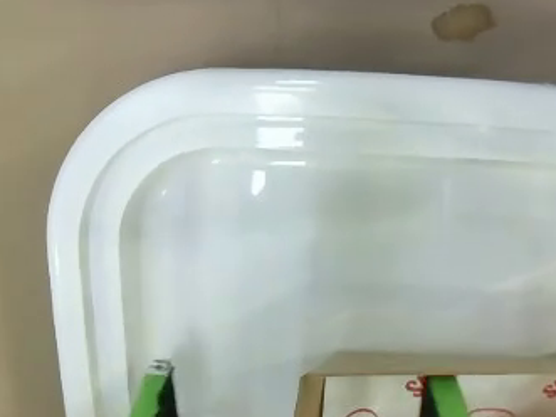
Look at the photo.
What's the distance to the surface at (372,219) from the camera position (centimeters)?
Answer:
Depth: 15.5 centimeters.
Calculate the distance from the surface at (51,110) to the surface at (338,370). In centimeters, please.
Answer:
Estimated: 10.9 centimeters.
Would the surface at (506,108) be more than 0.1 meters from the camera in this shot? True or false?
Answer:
true
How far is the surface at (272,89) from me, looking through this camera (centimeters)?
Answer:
Close to 13.5 centimeters.
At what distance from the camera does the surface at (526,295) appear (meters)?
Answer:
Close to 0.160 meters.
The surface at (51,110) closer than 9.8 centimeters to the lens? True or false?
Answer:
false
